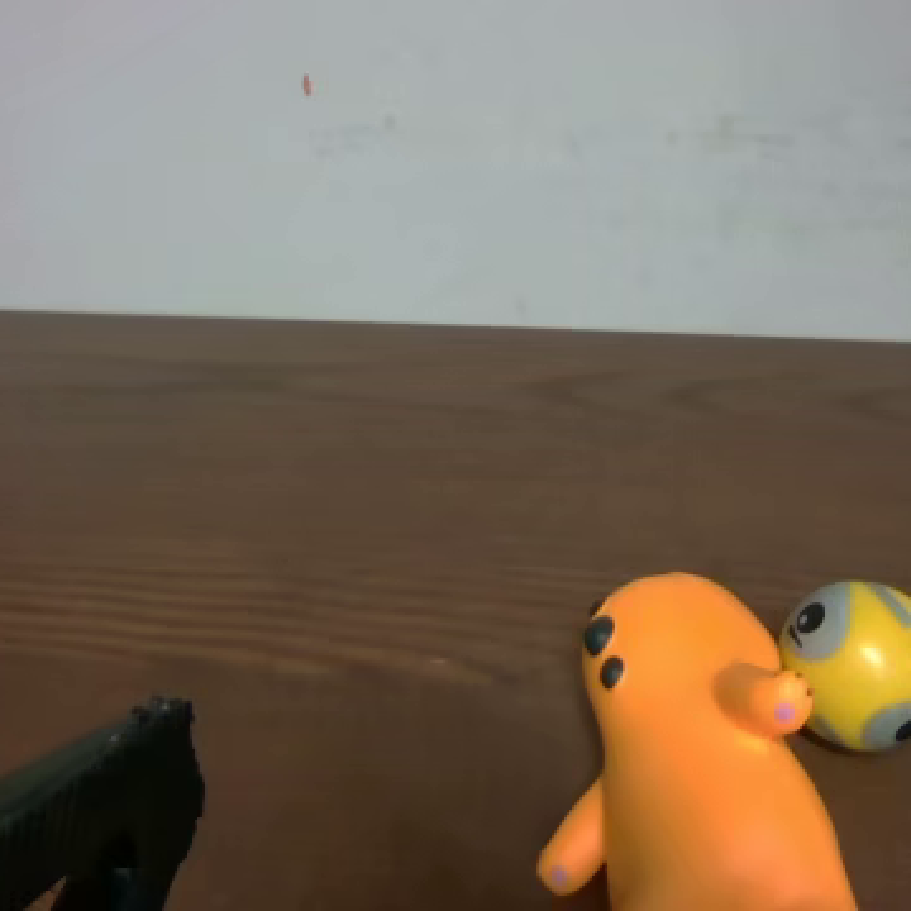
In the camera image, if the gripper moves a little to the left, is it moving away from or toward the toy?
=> away from
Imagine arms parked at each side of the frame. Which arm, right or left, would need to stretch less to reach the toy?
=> right
